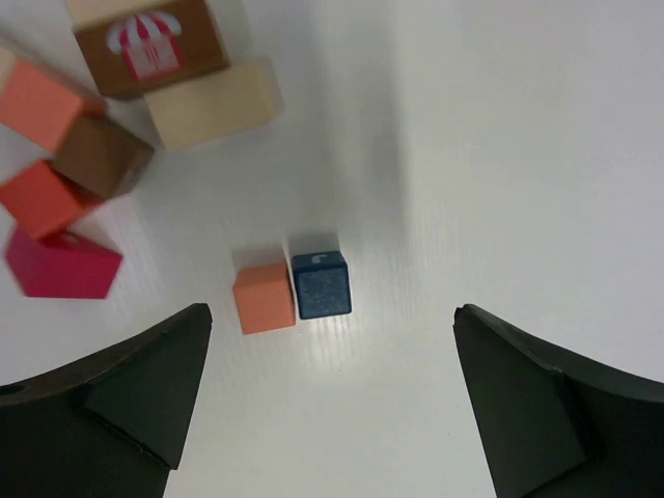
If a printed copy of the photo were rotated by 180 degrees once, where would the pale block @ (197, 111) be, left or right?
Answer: right
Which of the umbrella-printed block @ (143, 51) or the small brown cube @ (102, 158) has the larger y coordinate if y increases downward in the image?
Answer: the small brown cube
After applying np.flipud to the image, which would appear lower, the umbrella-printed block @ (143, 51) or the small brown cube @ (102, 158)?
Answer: the umbrella-printed block
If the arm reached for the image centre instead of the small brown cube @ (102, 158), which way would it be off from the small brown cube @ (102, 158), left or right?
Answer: right
